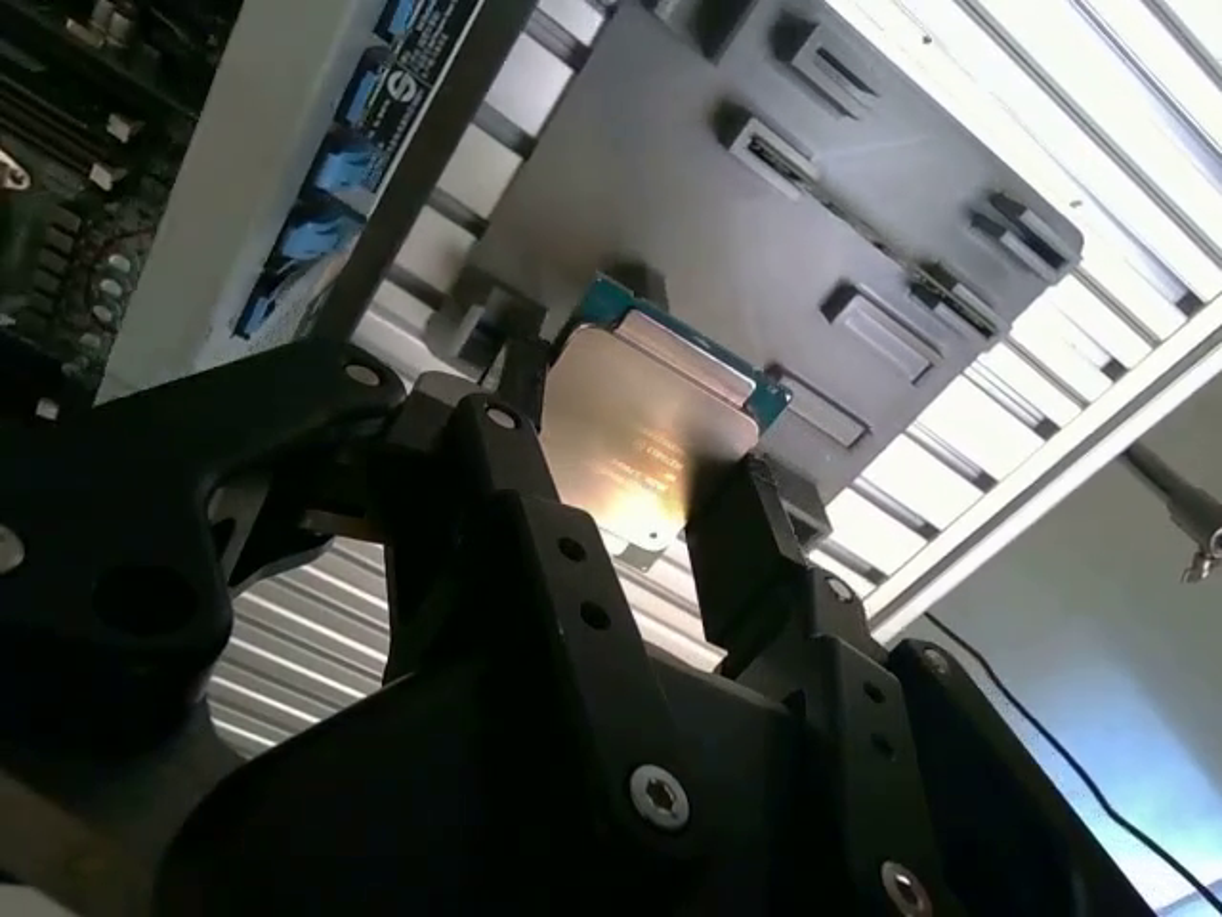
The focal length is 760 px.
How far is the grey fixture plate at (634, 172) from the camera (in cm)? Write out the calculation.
Real size: about 21.5 cm
Edge pixels: (575, 79), (956, 374)
Apparent size = sqrt((956 - 575)^2 + (374 - 79)^2) = 482 px
Distance from the camera = focal length * real size / apparent size = 760 * 21.5 / 482 = 33.9 cm
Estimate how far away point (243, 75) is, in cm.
14.0
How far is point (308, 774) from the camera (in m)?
0.060
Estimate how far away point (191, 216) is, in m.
0.152
